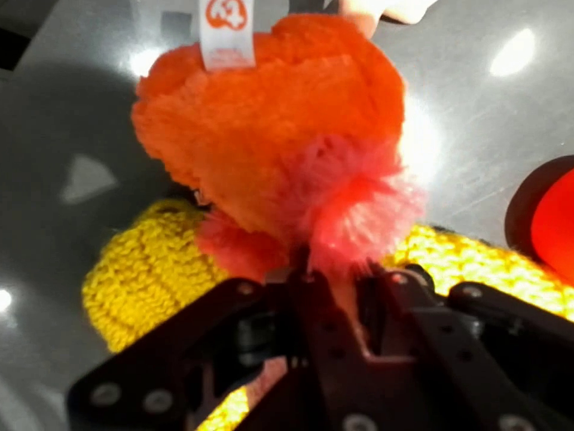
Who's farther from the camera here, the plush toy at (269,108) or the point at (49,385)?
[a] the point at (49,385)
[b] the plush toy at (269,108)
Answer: [a] the point at (49,385)
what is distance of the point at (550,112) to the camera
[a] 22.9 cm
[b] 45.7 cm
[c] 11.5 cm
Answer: [a] 22.9 cm
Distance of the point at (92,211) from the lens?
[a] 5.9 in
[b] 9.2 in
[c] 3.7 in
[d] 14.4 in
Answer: [b] 9.2 in
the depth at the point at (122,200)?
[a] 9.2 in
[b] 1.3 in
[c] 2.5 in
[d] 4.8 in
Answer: [a] 9.2 in
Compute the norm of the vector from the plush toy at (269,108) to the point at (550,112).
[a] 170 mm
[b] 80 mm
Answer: [a] 170 mm
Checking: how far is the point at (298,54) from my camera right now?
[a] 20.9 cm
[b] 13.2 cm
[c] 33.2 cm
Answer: [b] 13.2 cm
